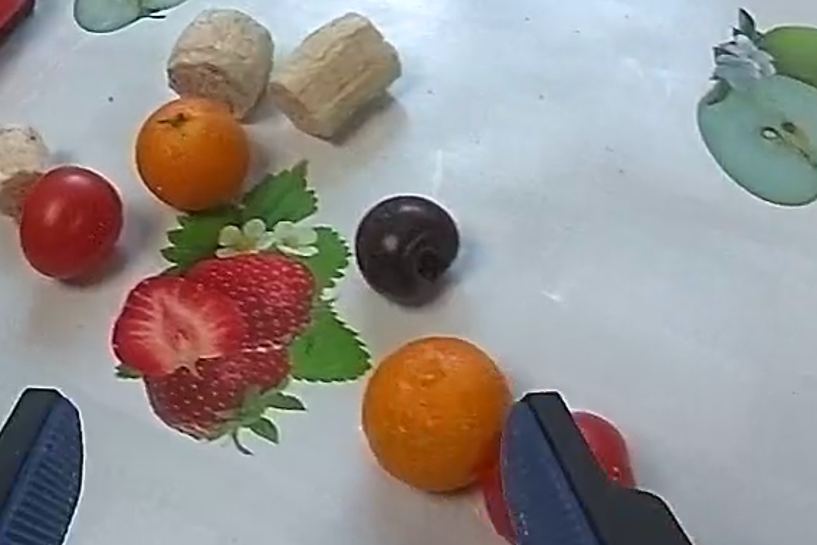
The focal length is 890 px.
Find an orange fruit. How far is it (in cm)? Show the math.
Location: (435, 406)
Opposite edges: (412, 485), (454, 338)
Apparent span = √((454 - 412)² + (485 - 338)²) = 153 px
True span ≈ 3.4 cm
Depth = focal length · true span / apparent span = 890 · 3.4 / 153 = 19.8 cm
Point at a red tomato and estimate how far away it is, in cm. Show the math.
Location: (66, 223)
Opposite edges: (50, 277), (90, 169)
Apparent span = √((90 - 50)² + (277 - 169)²) = 115 px
True span ≈ 3.4 cm
Depth = focal length · true span / apparent span = 890 · 3.4 / 115 = 26.3 cm
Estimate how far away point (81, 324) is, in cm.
25.3
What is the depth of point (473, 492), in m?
0.193
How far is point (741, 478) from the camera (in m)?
0.178
